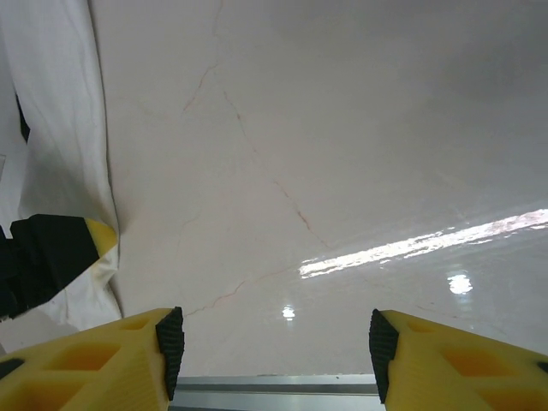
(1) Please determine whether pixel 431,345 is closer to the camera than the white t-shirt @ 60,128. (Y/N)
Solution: Y
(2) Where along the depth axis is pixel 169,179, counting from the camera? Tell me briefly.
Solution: Roughly 25.8 centimeters.
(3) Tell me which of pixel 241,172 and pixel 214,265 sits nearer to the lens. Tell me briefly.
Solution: Closer: pixel 241,172
